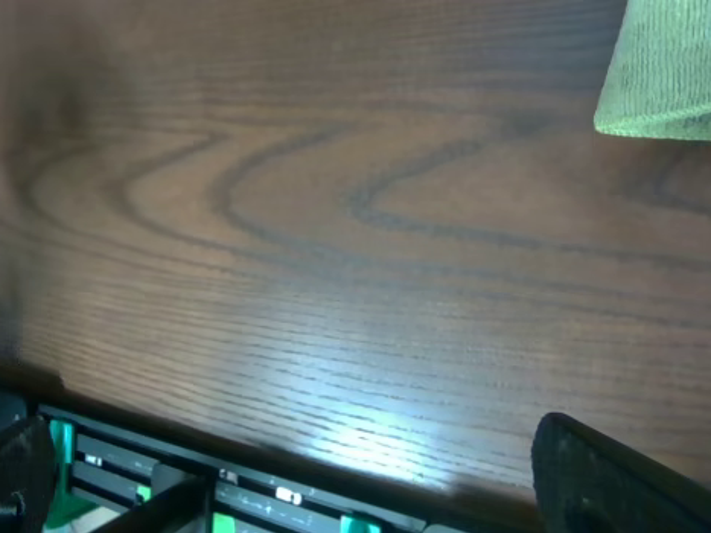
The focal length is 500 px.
Is the cloth at 691,78 less than 4 in from the gripper's fingertips?

nope

